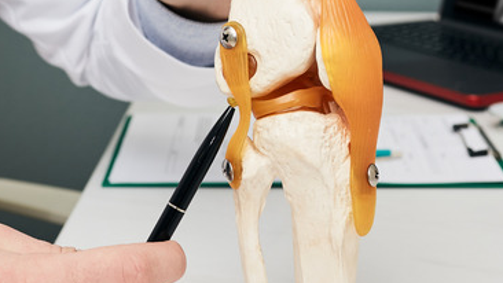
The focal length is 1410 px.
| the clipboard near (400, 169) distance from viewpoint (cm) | 100 |
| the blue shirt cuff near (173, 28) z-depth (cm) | 97 |
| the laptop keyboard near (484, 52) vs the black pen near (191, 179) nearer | black pen |
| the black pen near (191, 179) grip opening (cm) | 1 |
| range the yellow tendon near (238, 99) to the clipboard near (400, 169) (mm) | 291 |
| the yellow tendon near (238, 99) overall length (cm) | 9 |
